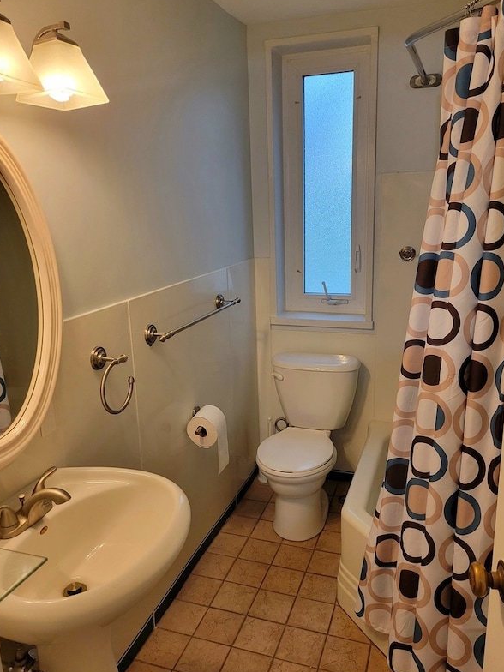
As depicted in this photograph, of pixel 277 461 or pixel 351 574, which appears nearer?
pixel 351 574

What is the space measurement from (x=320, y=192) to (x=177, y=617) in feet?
6.90

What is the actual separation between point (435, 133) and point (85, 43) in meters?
1.64

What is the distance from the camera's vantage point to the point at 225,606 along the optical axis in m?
2.14

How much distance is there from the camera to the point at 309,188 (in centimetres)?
289

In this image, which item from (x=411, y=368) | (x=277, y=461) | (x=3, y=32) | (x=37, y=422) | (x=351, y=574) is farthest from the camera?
(x=277, y=461)

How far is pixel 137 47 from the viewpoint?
1772 mm

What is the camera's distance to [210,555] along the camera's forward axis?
2.45 m

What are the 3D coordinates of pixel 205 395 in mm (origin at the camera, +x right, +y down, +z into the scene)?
(-203, 259, 2365)

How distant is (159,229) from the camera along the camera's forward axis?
1.97 m

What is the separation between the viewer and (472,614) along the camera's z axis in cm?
154

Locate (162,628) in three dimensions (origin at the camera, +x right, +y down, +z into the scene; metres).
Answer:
(-0.34, 1.10, 2.03)

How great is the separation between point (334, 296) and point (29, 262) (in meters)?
1.90

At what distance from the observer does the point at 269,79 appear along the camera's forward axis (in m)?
2.68

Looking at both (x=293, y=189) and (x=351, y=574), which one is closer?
(x=351, y=574)

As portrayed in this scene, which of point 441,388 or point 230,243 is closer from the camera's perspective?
point 441,388

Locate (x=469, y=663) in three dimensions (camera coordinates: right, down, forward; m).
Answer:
(0.62, 0.94, 1.56)

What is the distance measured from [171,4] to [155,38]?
0.64ft

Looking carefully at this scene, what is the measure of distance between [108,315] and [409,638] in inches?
53.7

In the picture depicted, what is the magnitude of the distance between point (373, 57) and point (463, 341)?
1690mm

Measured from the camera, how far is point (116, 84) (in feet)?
5.50

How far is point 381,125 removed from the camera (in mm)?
2607

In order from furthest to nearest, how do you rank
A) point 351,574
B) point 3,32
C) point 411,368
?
point 351,574 > point 411,368 > point 3,32
